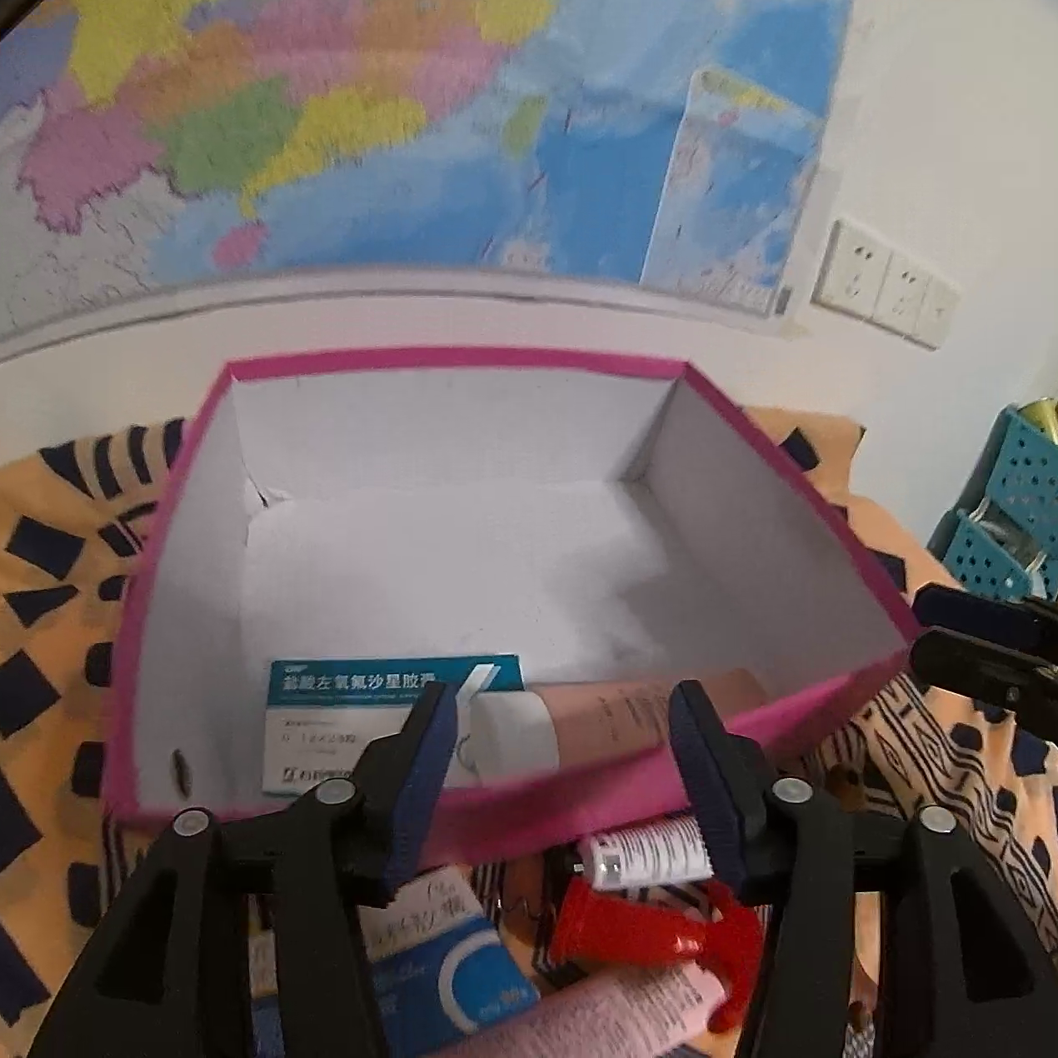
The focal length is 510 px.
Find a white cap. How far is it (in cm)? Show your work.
Location: (511, 729)
Opposite edges: (471, 739), (553, 726)
Span in pixels = sqrt((553 - 471)^2 + (739 - 726)^2) = 83 px
True span ≈ 3.6 cm
Depth = focal length * true span / span in pixels = 510 * 3.6 / 83 = 22.1 cm
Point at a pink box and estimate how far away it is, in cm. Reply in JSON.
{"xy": [581, 514], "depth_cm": 34.9}
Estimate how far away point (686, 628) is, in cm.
29.4
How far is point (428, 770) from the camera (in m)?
0.09
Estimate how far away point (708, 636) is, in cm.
29.1
